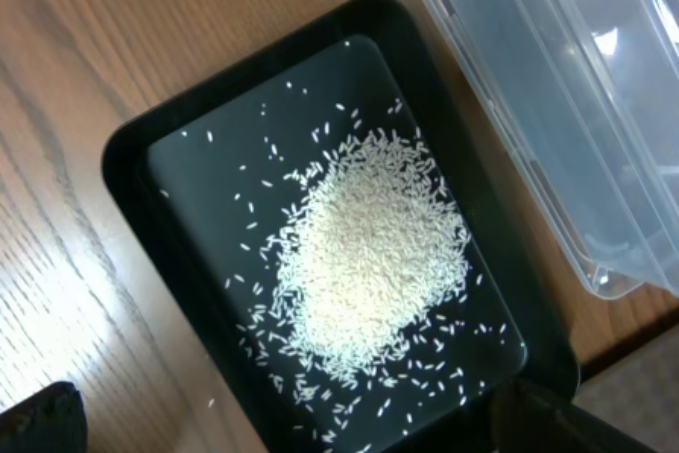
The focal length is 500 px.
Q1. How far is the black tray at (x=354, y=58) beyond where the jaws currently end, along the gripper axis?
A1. For the fingertips to be even with the black tray at (x=354, y=58), the arm must advance 24.3 cm.

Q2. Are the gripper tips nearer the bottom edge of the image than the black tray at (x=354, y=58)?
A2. Yes.

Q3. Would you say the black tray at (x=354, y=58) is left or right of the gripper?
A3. The side of the gripper that the black tray at (x=354, y=58) is on is the right.

